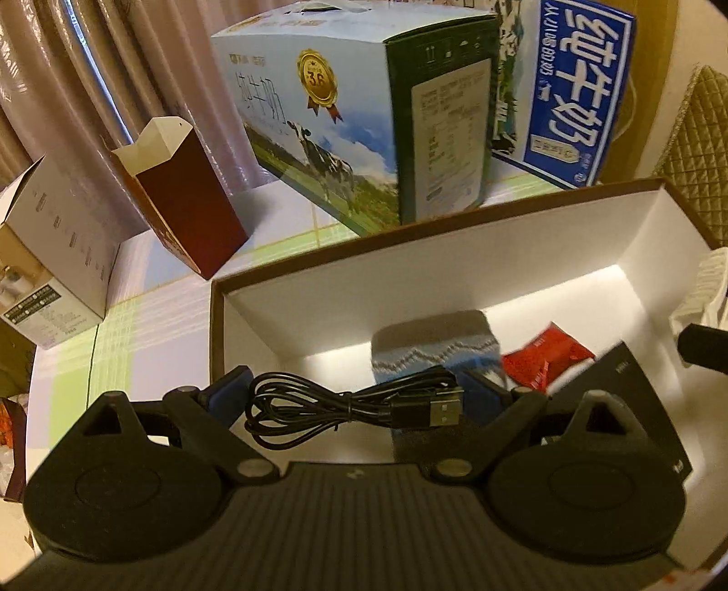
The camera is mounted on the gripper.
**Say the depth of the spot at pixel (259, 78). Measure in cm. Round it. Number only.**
27

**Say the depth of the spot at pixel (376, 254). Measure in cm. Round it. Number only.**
18

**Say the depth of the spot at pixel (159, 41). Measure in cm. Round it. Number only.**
70

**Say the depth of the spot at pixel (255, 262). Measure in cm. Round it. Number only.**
34

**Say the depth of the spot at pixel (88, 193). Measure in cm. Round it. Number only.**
95

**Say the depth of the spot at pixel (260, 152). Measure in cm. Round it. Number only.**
40

